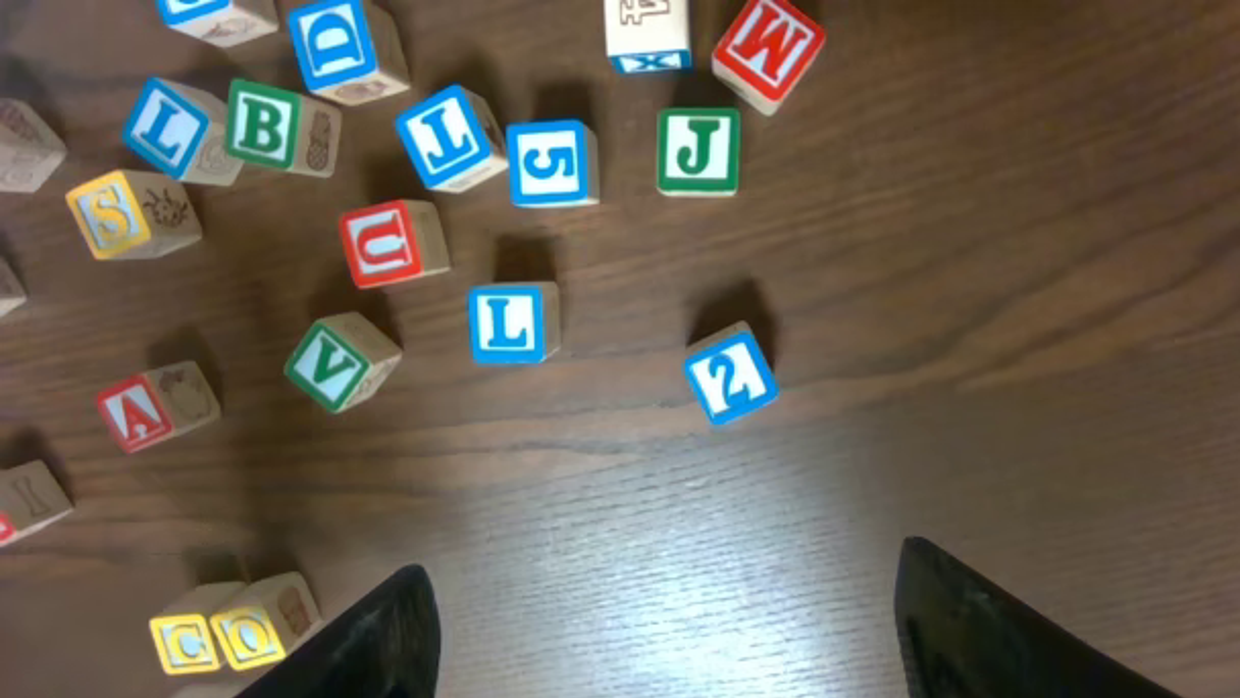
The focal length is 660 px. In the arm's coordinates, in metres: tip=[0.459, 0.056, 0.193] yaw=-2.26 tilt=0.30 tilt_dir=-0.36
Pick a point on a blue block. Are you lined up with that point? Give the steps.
Blue block: pixel (727, 370)
Going straight down, the gripper lands at: (692, 392)
Offset right in the picture ~ 0.014 m
Offset up in the picture ~ 0.009 m
Picture right, in the arm's axes = (cos(yaw), sin(yaw)) = (cos(-2.26), sin(-2.26)) = (-0.636, -0.772)
Picture up, in the arm's axes = (-sin(yaw), cos(yaw)) = (0.772, -0.636)
Move = offset right * picture right + offset up * picture up = 0.014 * (-0.636, -0.772) + 0.009 * (0.772, -0.636) = (-0.002, -0.017) m
Target = tip + move = (0.459, 0.056) + (-0.002, -0.017) = (0.457, 0.039) m
Distance to move = sqrt((-0.002)**2 + (-0.017)**2) = 0.017 m
Lined up (within 0.02 m)? 0.017 < 0.02, so yes
